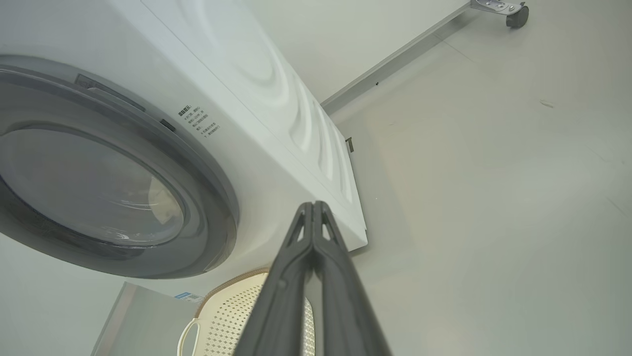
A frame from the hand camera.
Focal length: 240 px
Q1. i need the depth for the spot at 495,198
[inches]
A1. Approx. 18.6 inches.

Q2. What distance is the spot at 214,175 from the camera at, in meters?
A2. Approx. 0.332 meters.

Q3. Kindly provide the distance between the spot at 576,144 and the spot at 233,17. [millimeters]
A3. Approx. 697 millimeters.

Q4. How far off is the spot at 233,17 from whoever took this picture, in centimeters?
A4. Approx. 45.7 centimeters.

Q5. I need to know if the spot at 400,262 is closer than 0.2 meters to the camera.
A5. No.

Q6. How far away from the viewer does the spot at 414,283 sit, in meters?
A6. Approx. 0.470 meters.

